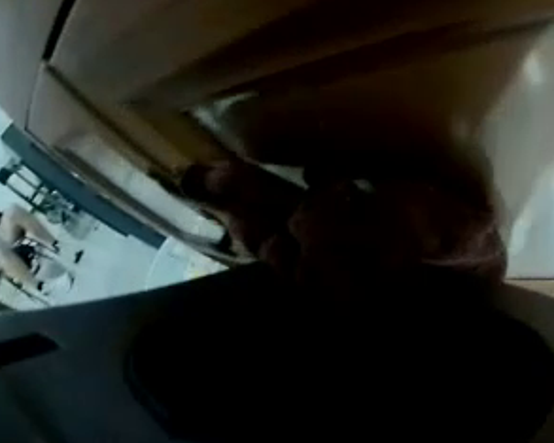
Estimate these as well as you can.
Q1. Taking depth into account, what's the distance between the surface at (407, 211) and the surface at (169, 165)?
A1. 12.3 centimeters

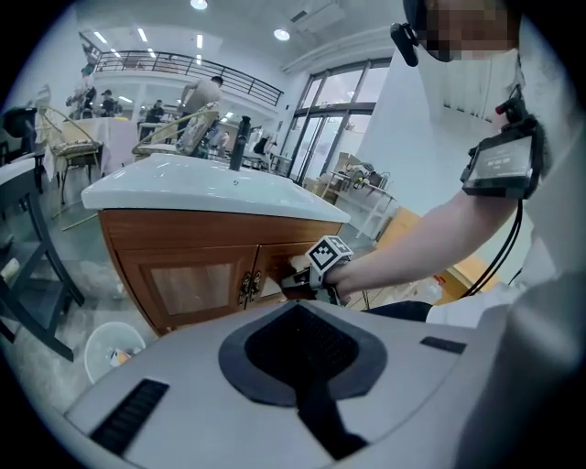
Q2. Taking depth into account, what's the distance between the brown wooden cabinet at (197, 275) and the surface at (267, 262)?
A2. 17.0 centimeters

